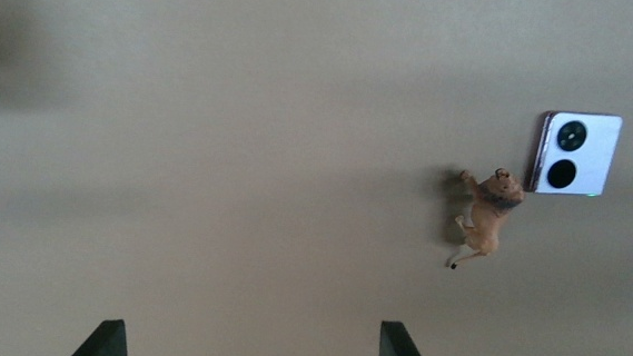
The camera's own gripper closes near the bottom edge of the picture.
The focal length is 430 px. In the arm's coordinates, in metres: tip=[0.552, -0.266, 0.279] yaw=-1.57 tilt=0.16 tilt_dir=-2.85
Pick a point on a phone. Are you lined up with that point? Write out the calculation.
Phone: pixel (577, 141)
Spot straight below the gripper: (257, 179)
Gap right in the image ≈ 0.326 m
Gap up in the image ≈ 0.033 m
Image right, in the arm's axes = (cos(yaw), sin(yaw)) = (cos(-1.57), sin(-1.57)) = (0.001, -1.000)
Image up, in the arm's axes = (-sin(yaw), cos(yaw)) = (1.000, 0.001)
Move = gap right * image right + gap up * image up = 0.326 * (0.001, -1.000) + 0.033 * (1.000, 0.001) = (0.033, -0.326) m
New position = tip + move = (0.552, -0.266) + (0.033, -0.326) = (0.585, -0.592) m
Distance to move = sqrt(0.033^2 + (-0.326)^2) = 0.328 m
Lined up (within 0.02 m)? 0.328 >= 0.02, so no
